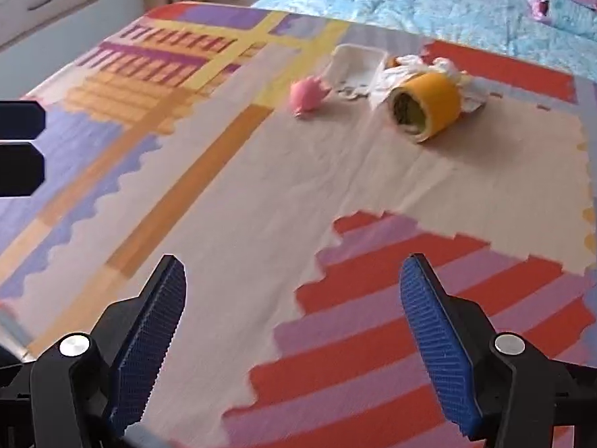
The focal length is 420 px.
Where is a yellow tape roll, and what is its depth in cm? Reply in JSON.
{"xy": [426, 102], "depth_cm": 30.0}
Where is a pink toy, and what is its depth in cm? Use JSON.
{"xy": [309, 90], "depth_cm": 35.4}
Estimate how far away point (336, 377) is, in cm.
19.2
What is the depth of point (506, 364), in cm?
6.6
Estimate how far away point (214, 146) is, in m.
0.334
